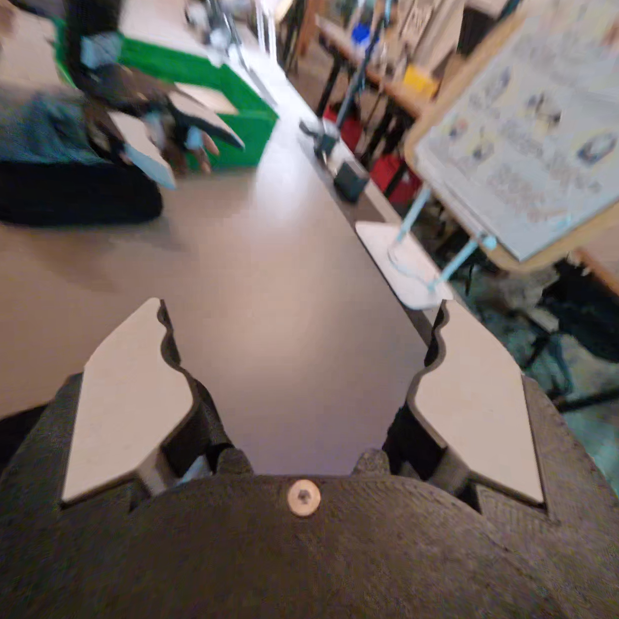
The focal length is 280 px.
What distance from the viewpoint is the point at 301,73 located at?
150.58 inches

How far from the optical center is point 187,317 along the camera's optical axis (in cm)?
32.3

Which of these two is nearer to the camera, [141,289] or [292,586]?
[292,586]

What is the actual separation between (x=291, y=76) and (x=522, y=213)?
440.5 cm

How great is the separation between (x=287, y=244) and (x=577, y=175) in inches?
15.83

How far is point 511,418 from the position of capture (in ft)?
0.229

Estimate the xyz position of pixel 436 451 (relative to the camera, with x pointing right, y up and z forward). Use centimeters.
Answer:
(2.9, -3.3, 6.4)

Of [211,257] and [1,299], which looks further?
[211,257]

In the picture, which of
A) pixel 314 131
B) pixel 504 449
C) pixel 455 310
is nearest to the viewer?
pixel 504 449

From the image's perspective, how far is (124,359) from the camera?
8.4 centimetres

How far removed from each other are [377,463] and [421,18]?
4311mm

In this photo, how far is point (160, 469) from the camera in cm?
6.1

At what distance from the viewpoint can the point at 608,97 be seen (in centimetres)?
34.0

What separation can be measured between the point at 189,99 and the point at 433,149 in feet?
1.311

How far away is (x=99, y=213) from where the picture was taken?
1.105 ft

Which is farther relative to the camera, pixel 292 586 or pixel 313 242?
pixel 313 242

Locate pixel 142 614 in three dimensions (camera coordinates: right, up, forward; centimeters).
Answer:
(-2.3, -4.2, 3.7)

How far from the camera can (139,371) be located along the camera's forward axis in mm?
80

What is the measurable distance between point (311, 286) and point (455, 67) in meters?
2.068

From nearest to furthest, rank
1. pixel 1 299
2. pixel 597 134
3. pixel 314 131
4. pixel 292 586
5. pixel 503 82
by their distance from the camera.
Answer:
pixel 292 586 → pixel 1 299 → pixel 597 134 → pixel 503 82 → pixel 314 131

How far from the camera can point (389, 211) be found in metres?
0.719

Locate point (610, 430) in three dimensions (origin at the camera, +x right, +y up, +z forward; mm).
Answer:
(2006, -803, 1888)

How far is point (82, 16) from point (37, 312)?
26.7 cm
